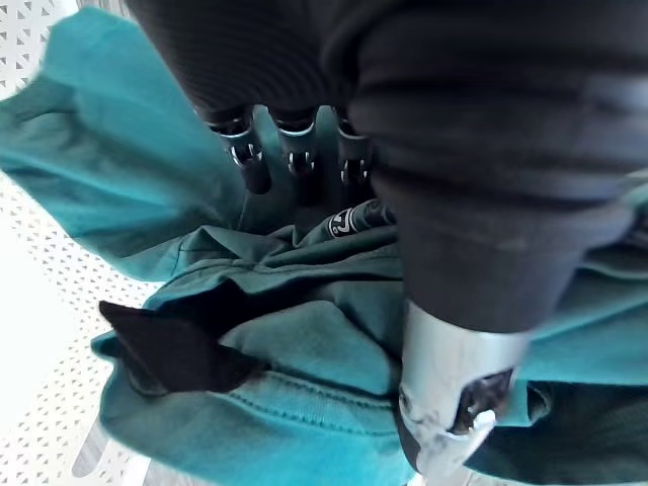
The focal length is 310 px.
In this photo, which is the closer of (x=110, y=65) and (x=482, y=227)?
(x=482, y=227)

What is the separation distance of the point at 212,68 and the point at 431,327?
0.084 m

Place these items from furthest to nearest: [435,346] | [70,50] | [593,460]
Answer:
[70,50] → [593,460] → [435,346]

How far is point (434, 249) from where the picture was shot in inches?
2.60

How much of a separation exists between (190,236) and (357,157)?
0.102 meters

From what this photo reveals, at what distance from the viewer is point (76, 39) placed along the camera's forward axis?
166 millimetres

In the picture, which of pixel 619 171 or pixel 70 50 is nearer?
pixel 619 171

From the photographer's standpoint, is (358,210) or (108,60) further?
(108,60)

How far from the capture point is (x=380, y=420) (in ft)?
0.291

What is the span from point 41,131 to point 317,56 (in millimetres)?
194

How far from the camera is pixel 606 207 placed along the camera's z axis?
55mm

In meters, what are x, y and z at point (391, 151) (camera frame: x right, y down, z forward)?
(0.012, -0.020, 0.062)

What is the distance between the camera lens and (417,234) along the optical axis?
0.219ft

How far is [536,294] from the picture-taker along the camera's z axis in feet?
0.211

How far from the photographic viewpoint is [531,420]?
0.106 m

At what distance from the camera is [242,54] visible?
7.0 centimetres

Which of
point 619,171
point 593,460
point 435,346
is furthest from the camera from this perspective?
point 593,460

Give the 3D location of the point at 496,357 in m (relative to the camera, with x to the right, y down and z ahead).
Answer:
(0.039, 0.025, 0.072)

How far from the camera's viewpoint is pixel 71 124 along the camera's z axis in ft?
0.568

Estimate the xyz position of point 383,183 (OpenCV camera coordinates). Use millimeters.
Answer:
(11, -15, 67)

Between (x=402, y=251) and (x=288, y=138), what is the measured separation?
7.7cm

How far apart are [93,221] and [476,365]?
0.210 meters

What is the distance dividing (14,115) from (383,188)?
0.742 ft
